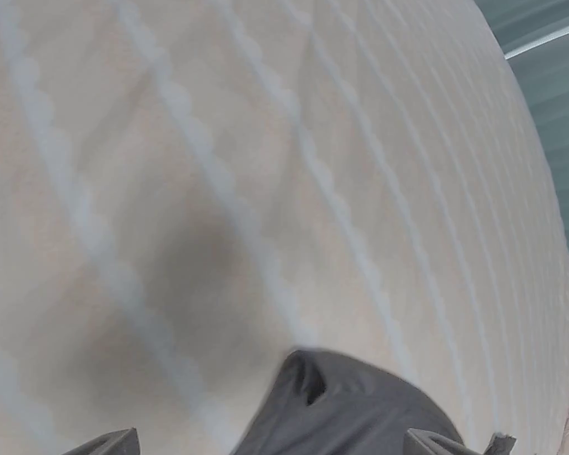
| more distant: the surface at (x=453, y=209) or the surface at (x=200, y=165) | the surface at (x=453, y=209) |
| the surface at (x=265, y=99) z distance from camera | 20.8cm |
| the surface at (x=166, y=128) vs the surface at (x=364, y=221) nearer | the surface at (x=166, y=128) |
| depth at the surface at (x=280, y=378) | 16.1cm |
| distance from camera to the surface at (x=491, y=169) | 43.6cm |
